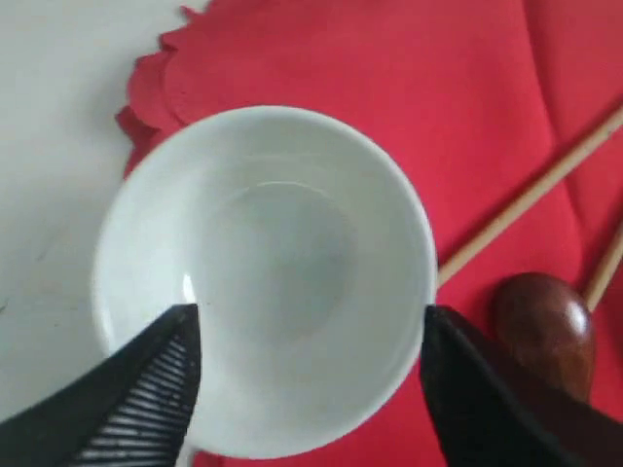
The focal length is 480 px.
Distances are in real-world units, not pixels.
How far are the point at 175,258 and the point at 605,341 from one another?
0.655 feet

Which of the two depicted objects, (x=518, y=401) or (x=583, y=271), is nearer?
(x=518, y=401)

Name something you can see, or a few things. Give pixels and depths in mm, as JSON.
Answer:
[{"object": "white bowl", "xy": [264, 253], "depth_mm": 229}, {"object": "red cloth", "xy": [389, 97], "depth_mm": 232}, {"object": "brown wooden spoon", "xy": [545, 332], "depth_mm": 208}]

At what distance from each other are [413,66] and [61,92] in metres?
0.176

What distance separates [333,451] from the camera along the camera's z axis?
22.8 cm

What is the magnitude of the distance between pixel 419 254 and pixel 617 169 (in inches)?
4.56

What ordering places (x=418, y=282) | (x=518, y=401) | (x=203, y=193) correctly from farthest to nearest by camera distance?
(x=203, y=193), (x=418, y=282), (x=518, y=401)

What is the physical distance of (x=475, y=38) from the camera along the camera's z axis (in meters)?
0.228

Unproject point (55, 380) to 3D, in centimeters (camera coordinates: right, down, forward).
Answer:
(-12.4, 8.3, 23.7)

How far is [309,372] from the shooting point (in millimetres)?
207

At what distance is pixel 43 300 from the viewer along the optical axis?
23.9 centimetres

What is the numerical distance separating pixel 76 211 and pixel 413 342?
174 millimetres

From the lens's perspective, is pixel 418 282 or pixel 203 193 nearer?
pixel 418 282

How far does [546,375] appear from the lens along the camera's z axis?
0.208m

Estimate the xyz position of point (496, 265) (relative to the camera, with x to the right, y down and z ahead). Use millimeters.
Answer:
(88, 25, 226)

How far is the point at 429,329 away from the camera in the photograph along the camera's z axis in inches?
4.44

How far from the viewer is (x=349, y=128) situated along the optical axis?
0.180 meters

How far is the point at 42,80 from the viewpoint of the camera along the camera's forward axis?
0.809ft
